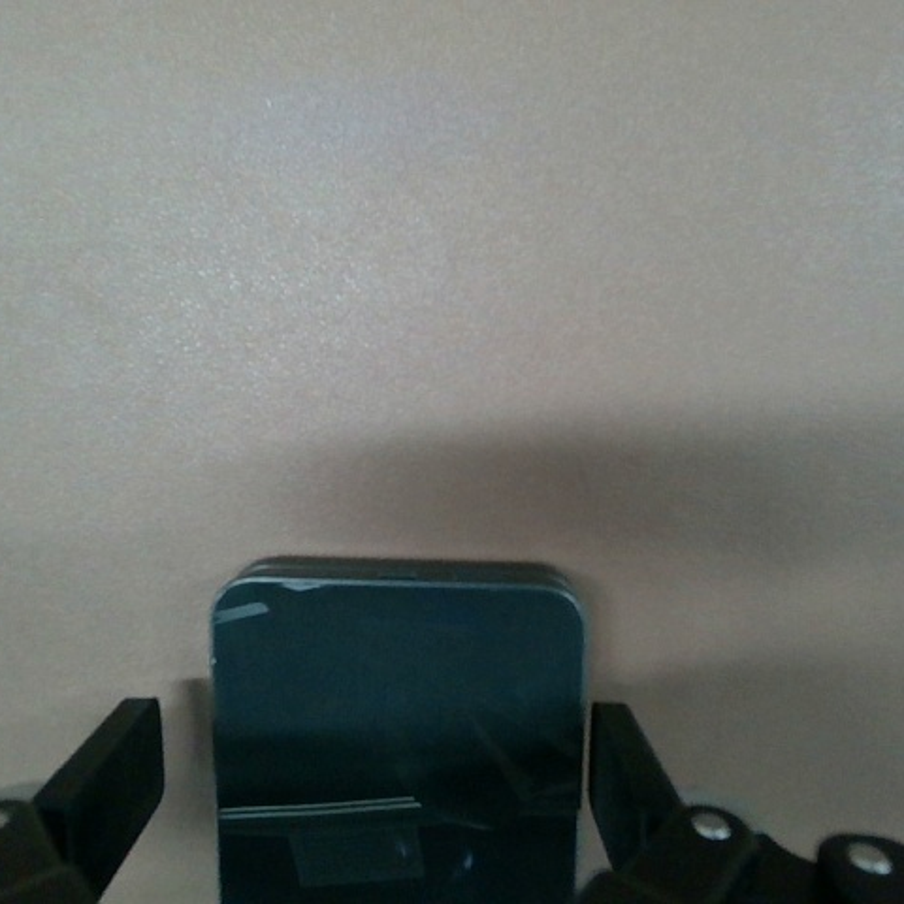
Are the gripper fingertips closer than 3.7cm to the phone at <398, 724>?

yes

